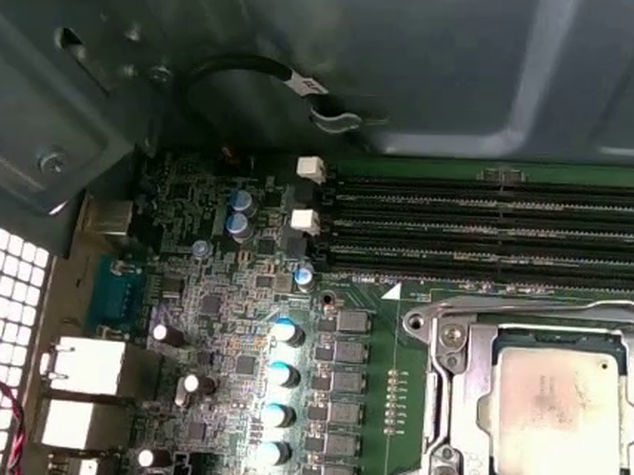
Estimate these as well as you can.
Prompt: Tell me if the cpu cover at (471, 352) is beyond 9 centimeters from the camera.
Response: Yes.

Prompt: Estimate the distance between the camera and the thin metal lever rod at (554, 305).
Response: Its depth is about 19.1 centimeters.

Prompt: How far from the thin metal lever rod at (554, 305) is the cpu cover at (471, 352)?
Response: Best guess: 3.3 centimeters.

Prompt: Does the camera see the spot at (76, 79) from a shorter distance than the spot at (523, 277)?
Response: Yes.

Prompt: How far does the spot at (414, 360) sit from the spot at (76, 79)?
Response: Looks like 13.2 centimeters.

